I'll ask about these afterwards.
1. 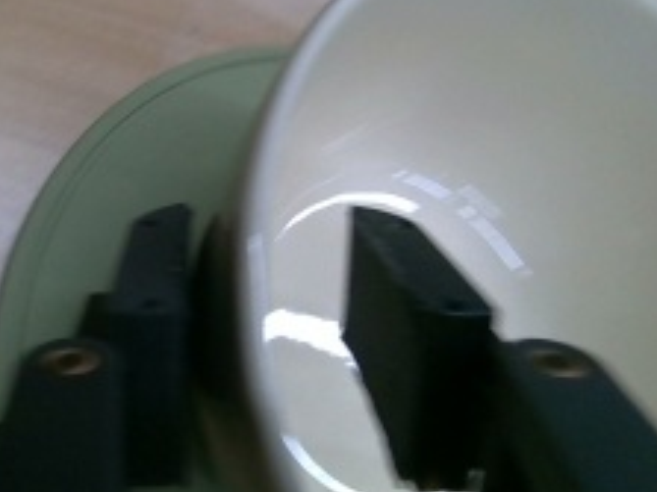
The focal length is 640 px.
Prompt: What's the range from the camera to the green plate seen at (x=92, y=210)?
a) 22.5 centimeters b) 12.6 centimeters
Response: b

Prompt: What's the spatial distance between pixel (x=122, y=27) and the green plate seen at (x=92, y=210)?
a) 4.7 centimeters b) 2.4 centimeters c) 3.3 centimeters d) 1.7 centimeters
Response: a

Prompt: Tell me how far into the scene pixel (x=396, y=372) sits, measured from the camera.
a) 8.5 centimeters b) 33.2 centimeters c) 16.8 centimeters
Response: a

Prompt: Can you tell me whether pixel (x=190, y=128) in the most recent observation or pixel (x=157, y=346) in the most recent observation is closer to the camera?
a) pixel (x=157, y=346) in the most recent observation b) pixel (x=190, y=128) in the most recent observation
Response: a

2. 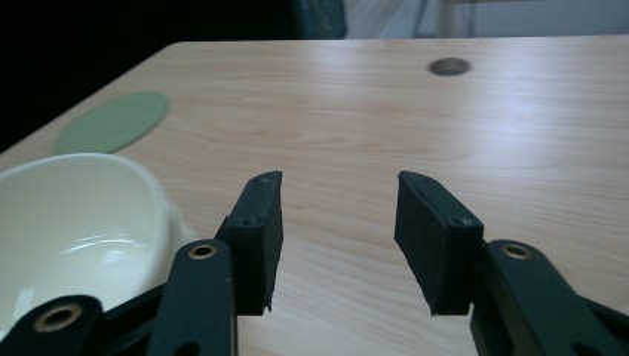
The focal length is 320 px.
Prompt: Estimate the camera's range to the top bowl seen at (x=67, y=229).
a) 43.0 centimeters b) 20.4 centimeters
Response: b

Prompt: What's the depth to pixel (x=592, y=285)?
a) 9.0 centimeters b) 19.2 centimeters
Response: b

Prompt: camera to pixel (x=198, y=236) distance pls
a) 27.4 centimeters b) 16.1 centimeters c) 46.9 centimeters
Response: a

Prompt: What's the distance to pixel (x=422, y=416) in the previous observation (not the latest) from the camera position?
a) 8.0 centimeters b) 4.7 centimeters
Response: a

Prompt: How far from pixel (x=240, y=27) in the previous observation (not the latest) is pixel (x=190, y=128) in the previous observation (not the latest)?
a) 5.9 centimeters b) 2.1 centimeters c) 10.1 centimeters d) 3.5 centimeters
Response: d

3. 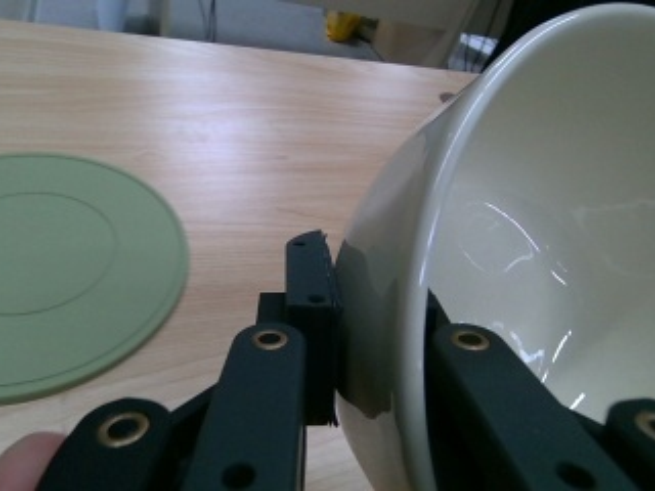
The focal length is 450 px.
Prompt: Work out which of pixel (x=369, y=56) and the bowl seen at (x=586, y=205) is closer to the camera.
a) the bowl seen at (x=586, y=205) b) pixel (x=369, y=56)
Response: a

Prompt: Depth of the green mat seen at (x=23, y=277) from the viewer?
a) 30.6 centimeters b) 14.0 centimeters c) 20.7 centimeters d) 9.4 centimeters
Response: c

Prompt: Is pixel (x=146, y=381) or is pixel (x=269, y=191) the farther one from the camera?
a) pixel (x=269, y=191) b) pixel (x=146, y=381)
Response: a

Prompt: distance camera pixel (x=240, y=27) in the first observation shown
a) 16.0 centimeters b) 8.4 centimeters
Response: a

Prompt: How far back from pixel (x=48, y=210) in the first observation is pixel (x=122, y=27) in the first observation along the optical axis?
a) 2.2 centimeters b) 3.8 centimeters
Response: a

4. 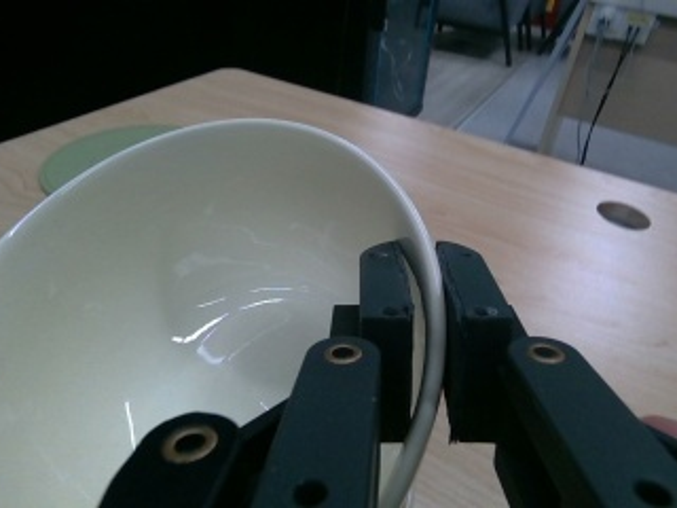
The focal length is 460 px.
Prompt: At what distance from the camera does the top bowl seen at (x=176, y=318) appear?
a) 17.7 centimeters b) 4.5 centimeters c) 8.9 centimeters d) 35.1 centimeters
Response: a

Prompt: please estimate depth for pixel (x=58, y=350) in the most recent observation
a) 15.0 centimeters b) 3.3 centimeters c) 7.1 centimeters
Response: a

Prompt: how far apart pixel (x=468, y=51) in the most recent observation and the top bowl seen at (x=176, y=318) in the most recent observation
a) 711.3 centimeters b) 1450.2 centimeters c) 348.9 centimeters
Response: c

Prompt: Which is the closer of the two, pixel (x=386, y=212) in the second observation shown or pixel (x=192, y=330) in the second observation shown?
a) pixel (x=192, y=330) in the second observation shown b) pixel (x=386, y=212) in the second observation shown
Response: a

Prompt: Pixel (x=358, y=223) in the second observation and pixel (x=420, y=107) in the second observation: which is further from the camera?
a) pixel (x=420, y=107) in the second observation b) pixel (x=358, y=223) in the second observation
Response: a

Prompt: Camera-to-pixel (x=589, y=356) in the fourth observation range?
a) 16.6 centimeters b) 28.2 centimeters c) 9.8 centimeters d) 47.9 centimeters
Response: b

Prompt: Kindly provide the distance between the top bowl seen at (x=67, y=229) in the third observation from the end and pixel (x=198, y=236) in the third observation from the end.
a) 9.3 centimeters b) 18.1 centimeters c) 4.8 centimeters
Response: a

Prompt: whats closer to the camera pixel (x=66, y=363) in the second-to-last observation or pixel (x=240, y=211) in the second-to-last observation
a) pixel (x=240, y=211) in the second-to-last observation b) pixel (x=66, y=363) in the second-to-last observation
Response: b

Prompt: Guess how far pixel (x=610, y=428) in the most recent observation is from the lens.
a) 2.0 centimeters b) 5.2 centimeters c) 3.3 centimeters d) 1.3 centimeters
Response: b

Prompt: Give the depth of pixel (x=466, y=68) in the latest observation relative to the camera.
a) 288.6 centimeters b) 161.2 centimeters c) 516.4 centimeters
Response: a

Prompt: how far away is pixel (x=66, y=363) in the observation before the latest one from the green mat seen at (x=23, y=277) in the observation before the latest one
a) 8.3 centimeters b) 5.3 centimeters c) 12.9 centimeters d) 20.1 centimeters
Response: b

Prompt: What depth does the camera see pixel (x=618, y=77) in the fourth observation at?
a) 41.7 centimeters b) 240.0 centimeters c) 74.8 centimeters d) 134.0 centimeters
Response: d

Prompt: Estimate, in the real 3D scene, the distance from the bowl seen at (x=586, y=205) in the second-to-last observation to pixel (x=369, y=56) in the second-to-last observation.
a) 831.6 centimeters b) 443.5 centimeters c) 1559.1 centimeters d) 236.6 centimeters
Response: d

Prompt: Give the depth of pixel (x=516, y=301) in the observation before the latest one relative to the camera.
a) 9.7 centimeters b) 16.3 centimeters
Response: b

